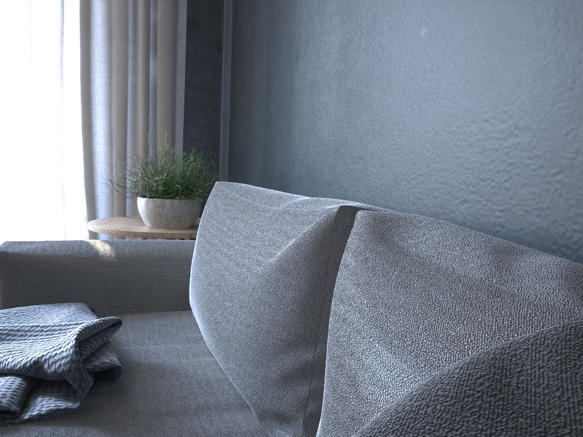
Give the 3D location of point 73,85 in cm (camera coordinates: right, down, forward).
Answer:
(-103, -67, 239)

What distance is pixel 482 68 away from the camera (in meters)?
0.86

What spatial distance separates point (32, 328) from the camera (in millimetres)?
1050

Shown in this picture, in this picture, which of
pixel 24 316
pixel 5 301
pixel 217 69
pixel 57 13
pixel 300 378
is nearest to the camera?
pixel 300 378

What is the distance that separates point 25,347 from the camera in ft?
3.16

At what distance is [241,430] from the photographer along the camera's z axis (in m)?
0.82

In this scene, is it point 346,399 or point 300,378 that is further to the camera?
point 300,378

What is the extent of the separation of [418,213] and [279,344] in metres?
0.44

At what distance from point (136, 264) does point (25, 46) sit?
4.96 ft

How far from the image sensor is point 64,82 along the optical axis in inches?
93.7

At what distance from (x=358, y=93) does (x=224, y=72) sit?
170 cm

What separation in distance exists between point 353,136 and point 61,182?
1715mm

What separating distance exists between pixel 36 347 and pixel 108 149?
68.2 inches

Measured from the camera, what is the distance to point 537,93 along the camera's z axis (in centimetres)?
74

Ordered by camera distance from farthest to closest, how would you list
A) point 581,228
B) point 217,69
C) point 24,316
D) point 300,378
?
point 217,69
point 24,316
point 300,378
point 581,228

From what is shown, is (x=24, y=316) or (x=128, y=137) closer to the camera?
(x=24, y=316)

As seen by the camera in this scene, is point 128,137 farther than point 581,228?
Yes

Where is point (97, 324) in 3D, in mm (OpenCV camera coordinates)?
(-375, 190, 975)

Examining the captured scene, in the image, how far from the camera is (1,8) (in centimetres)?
225

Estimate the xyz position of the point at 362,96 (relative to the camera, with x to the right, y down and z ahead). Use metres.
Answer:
(0.18, -0.33, 1.26)

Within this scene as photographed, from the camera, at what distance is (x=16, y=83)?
232cm

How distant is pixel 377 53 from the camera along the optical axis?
1194 mm

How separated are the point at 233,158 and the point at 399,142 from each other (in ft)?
5.24
